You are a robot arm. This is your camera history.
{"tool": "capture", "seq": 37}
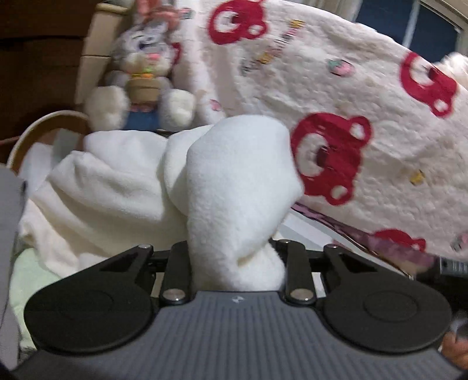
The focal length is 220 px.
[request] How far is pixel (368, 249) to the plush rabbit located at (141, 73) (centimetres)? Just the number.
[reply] 76.2
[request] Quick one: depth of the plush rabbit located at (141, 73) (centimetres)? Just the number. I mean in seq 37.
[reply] 46.8
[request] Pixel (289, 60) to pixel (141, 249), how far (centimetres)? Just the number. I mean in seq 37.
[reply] 58.4
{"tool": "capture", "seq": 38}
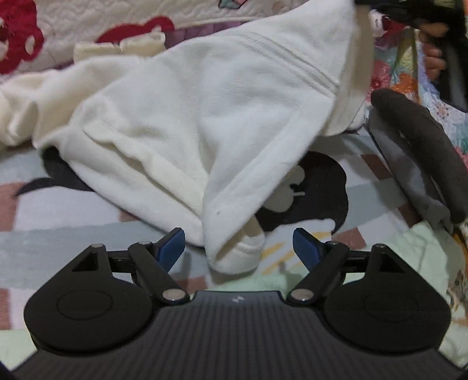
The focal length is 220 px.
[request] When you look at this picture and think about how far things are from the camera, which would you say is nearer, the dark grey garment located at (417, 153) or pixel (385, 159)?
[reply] dark grey garment located at (417, 153)
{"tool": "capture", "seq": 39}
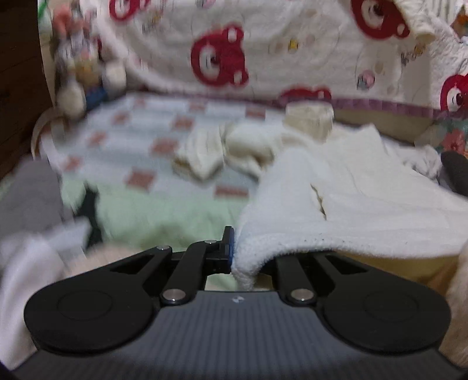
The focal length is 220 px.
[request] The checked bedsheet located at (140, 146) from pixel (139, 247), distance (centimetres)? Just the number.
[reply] 32.9
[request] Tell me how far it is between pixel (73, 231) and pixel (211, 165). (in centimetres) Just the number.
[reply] 32.0
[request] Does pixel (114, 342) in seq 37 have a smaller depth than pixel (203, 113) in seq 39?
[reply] yes
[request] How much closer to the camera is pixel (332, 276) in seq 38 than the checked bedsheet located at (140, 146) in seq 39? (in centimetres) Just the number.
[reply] 48.4
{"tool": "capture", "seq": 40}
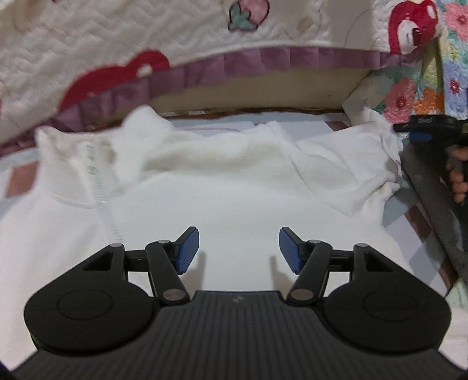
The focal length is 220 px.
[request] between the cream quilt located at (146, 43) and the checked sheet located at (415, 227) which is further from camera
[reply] checked sheet
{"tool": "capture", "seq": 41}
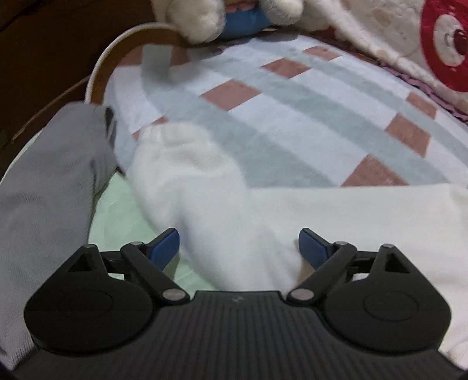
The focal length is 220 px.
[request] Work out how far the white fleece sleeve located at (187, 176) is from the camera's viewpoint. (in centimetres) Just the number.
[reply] 17.6
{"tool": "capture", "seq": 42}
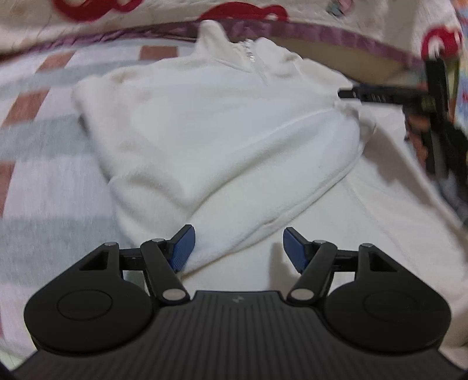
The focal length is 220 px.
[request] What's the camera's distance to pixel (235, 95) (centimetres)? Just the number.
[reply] 26.6
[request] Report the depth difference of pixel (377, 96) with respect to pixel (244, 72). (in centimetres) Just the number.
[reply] -6.4
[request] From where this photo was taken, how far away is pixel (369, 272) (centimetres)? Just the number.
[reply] 6.7
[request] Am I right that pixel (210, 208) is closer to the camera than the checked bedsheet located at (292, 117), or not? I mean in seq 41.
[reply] yes
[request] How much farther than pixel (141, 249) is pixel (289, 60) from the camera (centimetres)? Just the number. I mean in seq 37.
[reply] 42.2
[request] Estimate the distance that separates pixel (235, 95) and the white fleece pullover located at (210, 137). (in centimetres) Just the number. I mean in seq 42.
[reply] 8.5
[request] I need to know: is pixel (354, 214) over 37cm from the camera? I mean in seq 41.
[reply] no
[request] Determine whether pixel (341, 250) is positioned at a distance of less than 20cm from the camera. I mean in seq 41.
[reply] yes
